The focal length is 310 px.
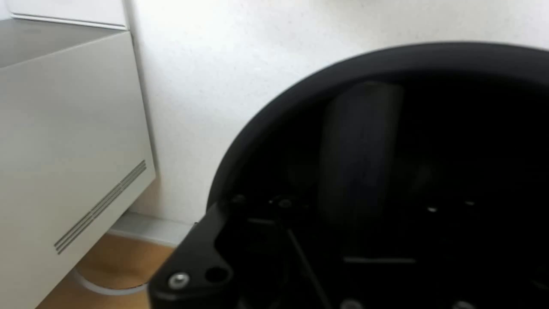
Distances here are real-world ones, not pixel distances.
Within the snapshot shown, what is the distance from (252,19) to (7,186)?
0.311 meters

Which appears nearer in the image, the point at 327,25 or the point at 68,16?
the point at 327,25

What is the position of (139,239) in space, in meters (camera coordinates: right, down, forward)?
(-0.253, 0.155, 0.582)

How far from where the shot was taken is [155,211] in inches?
24.08

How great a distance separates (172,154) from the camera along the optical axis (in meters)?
0.530

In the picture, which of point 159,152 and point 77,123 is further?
point 159,152

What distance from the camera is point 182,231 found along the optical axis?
1.960ft

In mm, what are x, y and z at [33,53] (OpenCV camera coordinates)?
(-234, -99, 304)

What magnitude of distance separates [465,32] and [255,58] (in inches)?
9.79

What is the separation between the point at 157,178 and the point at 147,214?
100 millimetres

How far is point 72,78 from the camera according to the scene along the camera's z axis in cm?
33.8

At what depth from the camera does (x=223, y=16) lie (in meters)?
0.399

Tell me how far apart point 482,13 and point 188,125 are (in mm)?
406

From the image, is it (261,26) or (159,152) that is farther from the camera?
(159,152)

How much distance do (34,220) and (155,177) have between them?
0.744ft

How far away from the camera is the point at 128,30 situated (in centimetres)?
41.9

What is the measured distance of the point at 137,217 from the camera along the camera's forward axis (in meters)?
0.620

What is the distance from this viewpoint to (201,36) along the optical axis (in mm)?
418

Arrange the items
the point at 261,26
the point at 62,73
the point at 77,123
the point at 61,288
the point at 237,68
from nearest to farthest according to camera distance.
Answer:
the point at 62,73 → the point at 77,123 → the point at 261,26 → the point at 237,68 → the point at 61,288

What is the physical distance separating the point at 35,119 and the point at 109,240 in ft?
1.118

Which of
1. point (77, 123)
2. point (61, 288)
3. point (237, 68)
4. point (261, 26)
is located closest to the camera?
point (77, 123)

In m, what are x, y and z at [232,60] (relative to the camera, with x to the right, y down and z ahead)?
(-0.059, -0.130, 0.425)

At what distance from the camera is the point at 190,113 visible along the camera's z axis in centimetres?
48.2
